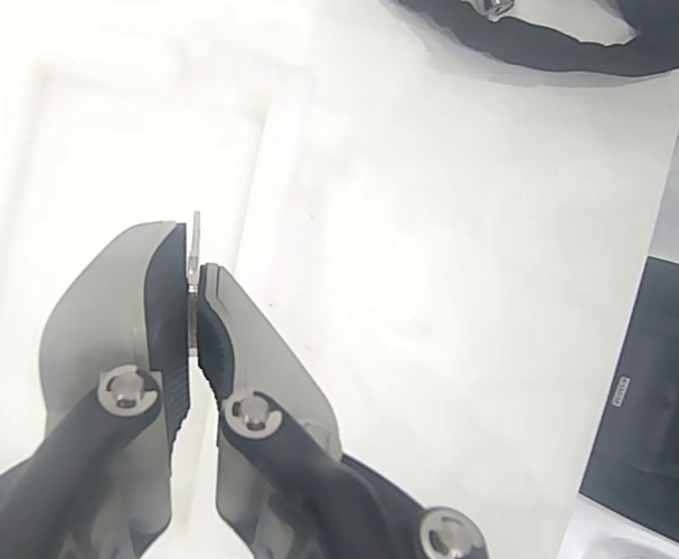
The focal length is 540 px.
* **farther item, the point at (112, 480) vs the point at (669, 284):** The point at (669, 284).
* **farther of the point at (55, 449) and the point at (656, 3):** The point at (656, 3).
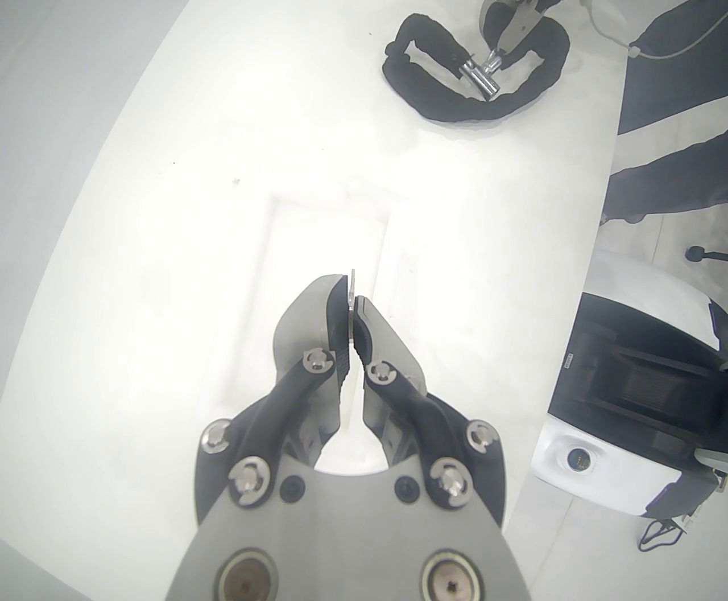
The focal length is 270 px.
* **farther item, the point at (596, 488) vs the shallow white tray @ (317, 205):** The point at (596, 488).
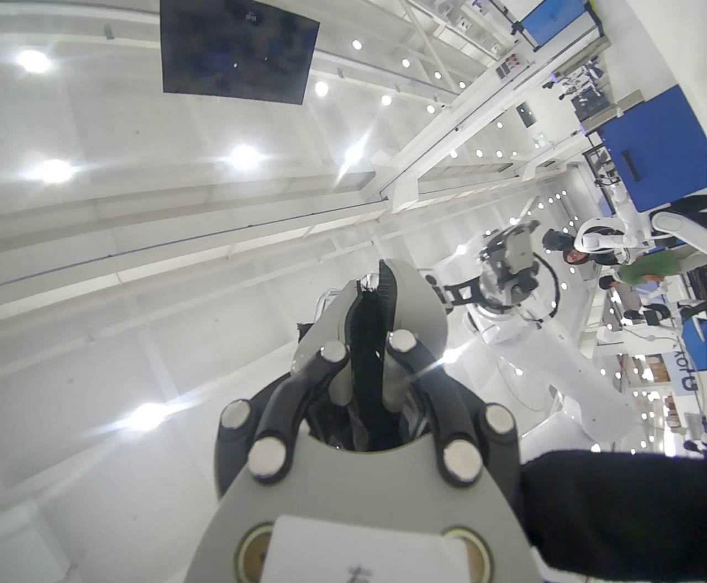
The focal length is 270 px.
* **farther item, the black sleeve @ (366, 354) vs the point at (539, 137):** The point at (539, 137).
